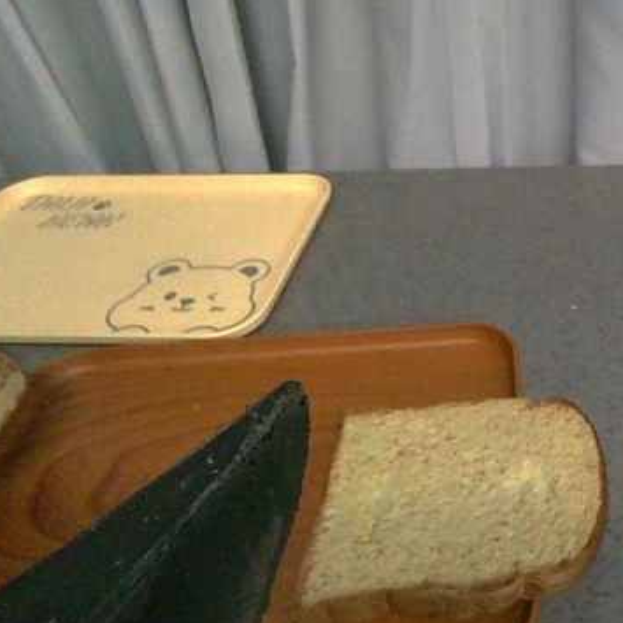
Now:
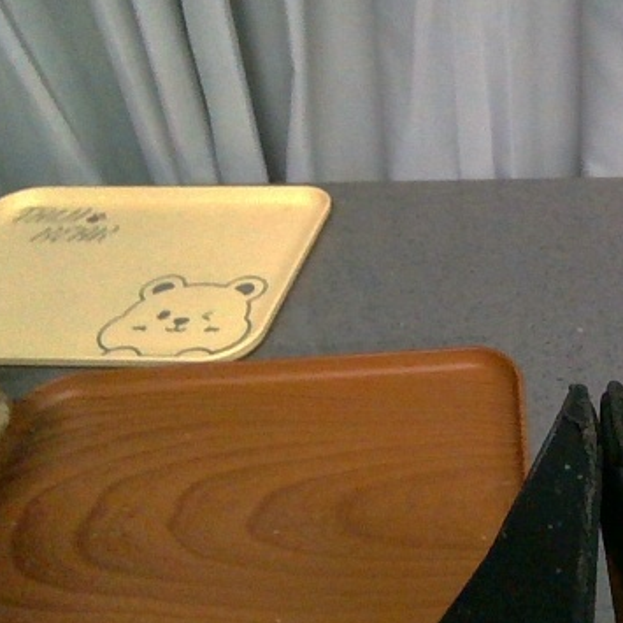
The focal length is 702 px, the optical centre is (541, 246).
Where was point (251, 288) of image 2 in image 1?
[255, 270]
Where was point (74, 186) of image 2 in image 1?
[79, 175]
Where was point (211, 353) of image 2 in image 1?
[217, 331]
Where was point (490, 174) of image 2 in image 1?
[486, 162]
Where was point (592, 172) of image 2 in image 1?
[585, 160]
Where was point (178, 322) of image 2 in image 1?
[184, 302]
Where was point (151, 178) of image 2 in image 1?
[155, 166]
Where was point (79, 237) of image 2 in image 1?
[86, 224]
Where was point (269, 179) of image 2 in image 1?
[270, 168]
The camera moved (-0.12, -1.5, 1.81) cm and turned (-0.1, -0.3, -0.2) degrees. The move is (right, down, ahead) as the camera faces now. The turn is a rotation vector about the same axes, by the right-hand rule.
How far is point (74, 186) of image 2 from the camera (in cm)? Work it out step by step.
Match in image 1: (79, 175)
Lens distortion: small
Without the rotation = (79, 175) rotated by (0.1, 0.3, 0.2) degrees = (84, 172)
Parallax in y = 172 - 186 = -14 px
Pixels from centre = 172 - 246 = -74 px
Depth = (focal length * move down - pixels from centre * move ahead) / parallax = (702 * (-1.5) - (-74) * 1.81) / (-14) = (-1053 - (-133.94)) / (-14) = -919.06 / (-14) = 65.6 cm
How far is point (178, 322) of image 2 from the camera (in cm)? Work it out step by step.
Match in image 1: (184, 302)
Lens distortion: small
Without the rotation = (184, 302) rotated by (0.1, 0.3, 0.2) degrees = (188, 299)
Parallax in y = 299 - 322 = -23 px
Pixels from centre = 299 - 246 = 53 px
Depth = (focal length * move down - pixels from centre * move ahead) / parallax = (702 * (-1.5) - 53 * 1.81) / (-23) = (-1053 - 95.93) / (-23) = -1148.93 / (-23) = 50.0 cm
